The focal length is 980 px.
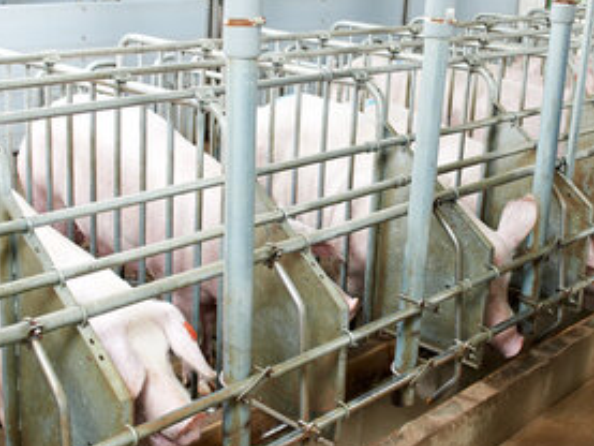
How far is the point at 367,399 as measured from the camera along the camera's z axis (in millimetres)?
3253

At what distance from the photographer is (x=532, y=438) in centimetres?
376

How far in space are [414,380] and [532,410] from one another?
64cm

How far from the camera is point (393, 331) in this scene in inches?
157

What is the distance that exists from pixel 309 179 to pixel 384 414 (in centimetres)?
109

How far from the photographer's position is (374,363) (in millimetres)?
4000

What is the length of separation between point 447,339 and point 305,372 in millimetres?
1084

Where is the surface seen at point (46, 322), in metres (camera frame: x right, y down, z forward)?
(-0.60, 0.24, 2.41)

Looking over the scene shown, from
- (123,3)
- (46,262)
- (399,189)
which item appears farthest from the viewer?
(123,3)

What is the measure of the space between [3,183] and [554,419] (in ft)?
7.77

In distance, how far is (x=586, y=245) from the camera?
428cm

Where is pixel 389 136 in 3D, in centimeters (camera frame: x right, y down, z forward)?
(38, -36, 400)

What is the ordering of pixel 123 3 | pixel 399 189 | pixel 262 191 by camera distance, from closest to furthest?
pixel 262 191, pixel 399 189, pixel 123 3

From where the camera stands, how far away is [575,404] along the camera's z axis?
4026mm

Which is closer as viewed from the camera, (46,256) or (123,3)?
(46,256)

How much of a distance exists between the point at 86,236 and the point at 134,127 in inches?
21.0

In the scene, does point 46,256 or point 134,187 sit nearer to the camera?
point 46,256

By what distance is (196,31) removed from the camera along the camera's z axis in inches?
294

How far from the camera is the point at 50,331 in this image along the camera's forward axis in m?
2.45

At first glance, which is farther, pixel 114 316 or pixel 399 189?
pixel 399 189

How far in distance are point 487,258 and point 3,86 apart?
1809 millimetres

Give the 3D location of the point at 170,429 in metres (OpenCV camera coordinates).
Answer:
(-0.34, 0.57, 2.74)

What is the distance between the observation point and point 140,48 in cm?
414
